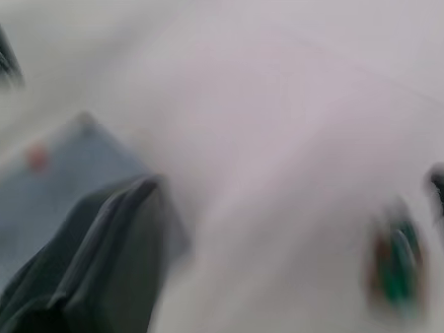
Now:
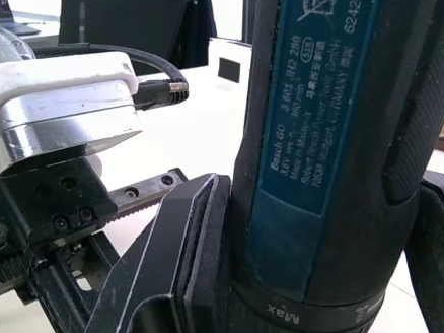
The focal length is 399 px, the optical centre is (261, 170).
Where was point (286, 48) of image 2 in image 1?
moved
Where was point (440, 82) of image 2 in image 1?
moved
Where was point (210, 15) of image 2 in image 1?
out of view
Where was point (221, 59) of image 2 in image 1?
out of view
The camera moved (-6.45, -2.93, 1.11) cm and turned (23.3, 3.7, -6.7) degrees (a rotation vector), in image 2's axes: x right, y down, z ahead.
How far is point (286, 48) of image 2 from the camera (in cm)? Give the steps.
Match in image 1: it moved, so can't triangulate
Estimated depth ≈ 6.1 cm
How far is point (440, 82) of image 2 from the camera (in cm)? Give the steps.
Match in image 1: it moved, so can't triangulate
Estimated depth ≈ 6.0 cm
